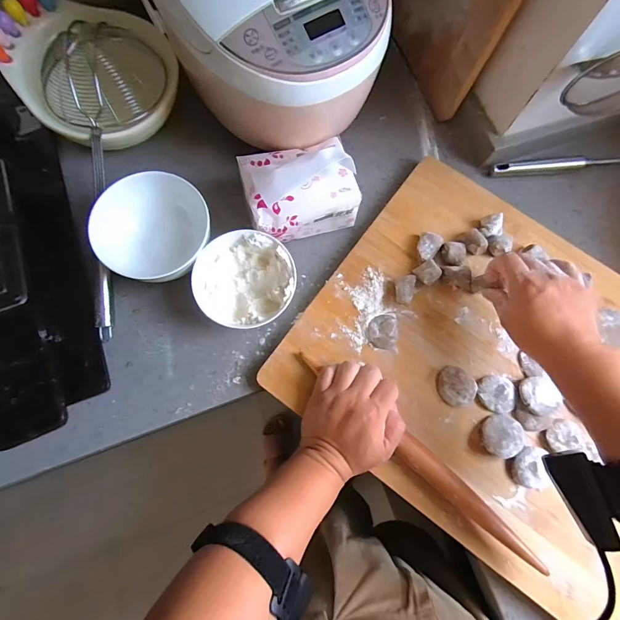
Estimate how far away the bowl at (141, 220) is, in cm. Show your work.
Endpoints: (87, 227), (210, 227)
Real span ≈ 14.7 cm
Span in pixels = 210 - 87 = 123 px
Focal length ≈ 350 px
Depth = focal length × real span / span in pixels = 350 × 14.7 / 123 = 41.8 cm
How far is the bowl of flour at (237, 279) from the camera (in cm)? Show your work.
Endpoints: (190, 280), (297, 280)
Real span ≈ 12.7 cm
Span in pixels = 297 - 190 = 107 px
Depth = focal length × real span / span in pixels = 350 × 12.7 / 107 = 41.5 cm
